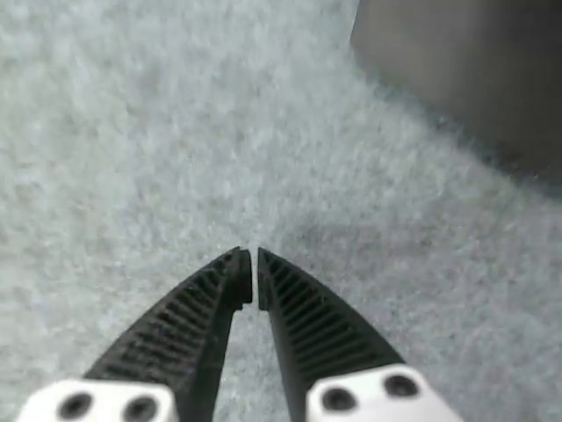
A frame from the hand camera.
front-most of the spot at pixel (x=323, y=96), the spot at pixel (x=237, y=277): the spot at pixel (x=237, y=277)
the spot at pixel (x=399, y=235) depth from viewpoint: 0.141 m
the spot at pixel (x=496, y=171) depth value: 0.141 m
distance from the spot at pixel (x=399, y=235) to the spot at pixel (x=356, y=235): 0.015 m
